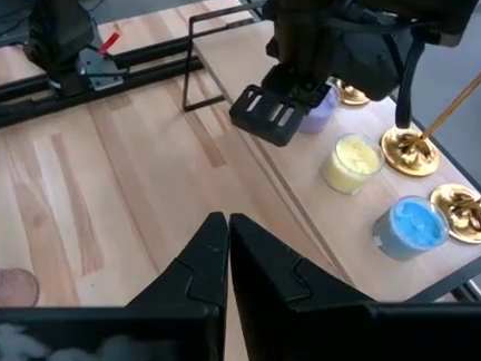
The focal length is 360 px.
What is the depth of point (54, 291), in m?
0.452
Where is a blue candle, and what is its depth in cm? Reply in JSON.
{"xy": [409, 227], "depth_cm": 33.4}
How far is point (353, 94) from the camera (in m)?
0.459
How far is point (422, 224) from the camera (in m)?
0.336
